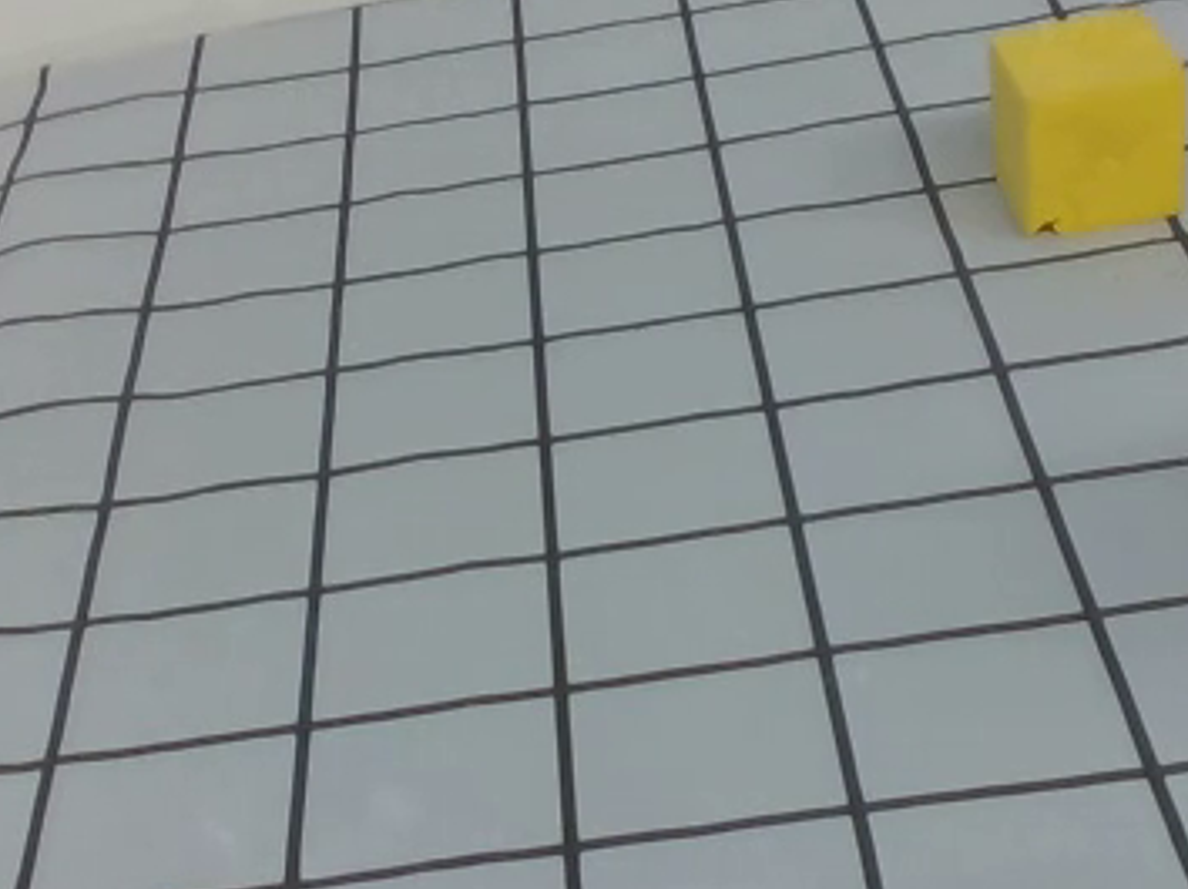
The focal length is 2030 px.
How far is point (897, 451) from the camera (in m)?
0.409
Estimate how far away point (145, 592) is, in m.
0.408
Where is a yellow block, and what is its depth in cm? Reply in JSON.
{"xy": [1085, 88], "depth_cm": 43.9}
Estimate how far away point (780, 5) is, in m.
0.574
